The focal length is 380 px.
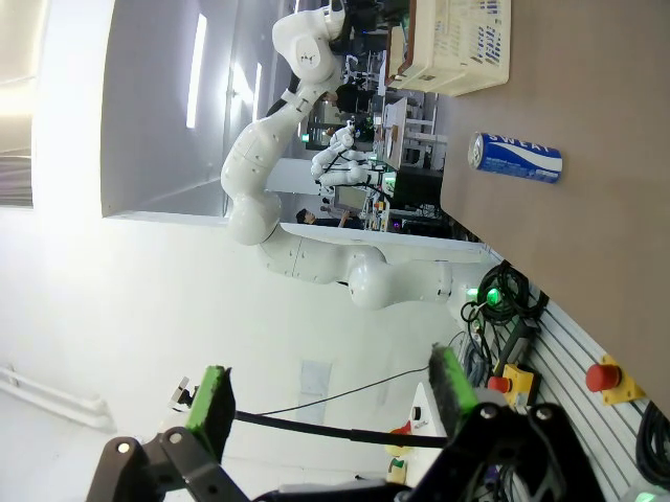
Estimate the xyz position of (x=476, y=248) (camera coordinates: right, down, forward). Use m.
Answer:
(0.742, -0.050, 1.862)

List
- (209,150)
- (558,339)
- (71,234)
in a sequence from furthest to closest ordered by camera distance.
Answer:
1. (209,150)
2. (71,234)
3. (558,339)

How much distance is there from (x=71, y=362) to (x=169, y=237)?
1.348 meters

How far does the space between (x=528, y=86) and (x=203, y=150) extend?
10.211 feet

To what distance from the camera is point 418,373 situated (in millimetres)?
2165

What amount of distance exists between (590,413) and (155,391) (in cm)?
245.8

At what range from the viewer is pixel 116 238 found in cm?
187.9

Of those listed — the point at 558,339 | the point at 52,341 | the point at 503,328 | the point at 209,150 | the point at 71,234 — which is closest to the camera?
the point at 558,339

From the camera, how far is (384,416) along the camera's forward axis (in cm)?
225.4

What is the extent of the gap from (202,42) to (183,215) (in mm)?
1718

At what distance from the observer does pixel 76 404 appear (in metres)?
2.206

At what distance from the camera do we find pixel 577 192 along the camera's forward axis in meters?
0.420

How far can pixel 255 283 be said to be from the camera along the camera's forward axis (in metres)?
1.958

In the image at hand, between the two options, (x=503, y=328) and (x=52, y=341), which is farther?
(x=52, y=341)

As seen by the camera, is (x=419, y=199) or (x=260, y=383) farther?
(x=419, y=199)

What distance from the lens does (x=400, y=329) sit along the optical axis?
6.778 feet

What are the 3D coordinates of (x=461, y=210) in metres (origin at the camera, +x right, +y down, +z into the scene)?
(0.318, -0.119, 0.902)

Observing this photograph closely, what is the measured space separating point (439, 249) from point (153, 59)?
217.0 cm

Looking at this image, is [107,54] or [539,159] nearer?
[539,159]

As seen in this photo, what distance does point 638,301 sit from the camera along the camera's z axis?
0.295m

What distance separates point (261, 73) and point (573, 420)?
15.063ft

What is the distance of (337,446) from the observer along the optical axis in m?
2.316

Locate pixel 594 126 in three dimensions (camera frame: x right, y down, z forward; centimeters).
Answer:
(33.0, -16.8, 37.6)
